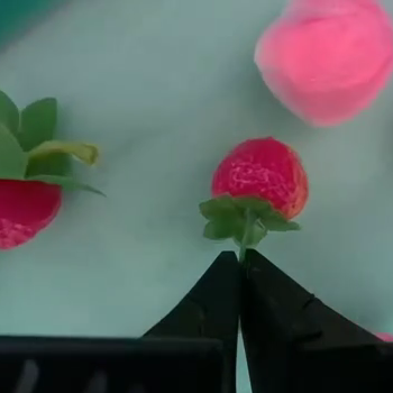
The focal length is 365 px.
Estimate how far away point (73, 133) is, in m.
0.112
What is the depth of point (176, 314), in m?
0.067
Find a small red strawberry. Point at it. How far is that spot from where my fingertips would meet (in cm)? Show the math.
Where the fingertips would meet: at (233, 270), depth ≈ 11.0 cm
Small red strawberry: at (260, 176), depth ≈ 9.9 cm
Forward = object depth − fingertip depth = 9.9 − 11.0 = -1.1 cm
Right of the fingertips ≈ 0.7 cm
Down from the fingertips ≈ -2.7 cm
Straight-line distance = √(forward² + right² + down²) = √((-1.1)² + 0.7² + (-2.7)²) = 3.0 cm
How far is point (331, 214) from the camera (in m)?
0.119
